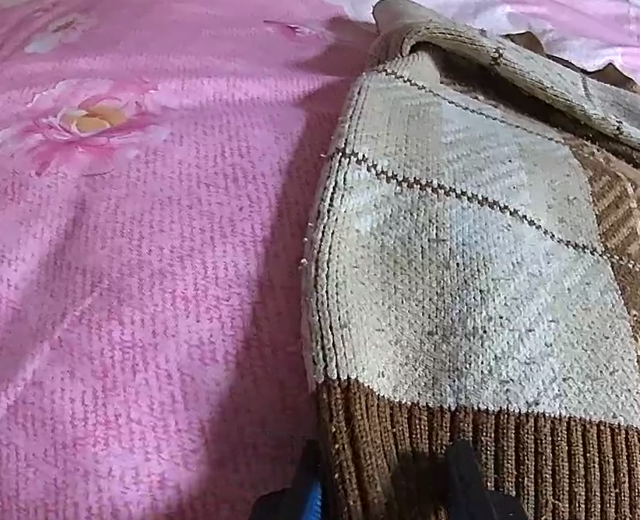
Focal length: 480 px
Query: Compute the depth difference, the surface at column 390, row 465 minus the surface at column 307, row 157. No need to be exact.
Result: -7 cm.
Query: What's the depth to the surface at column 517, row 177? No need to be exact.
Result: 19 cm.
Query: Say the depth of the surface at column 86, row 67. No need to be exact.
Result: 22 cm.
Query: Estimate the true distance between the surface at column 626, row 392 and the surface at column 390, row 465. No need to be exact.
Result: 9 cm.
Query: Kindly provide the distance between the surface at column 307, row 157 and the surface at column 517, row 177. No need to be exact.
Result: 9 cm.
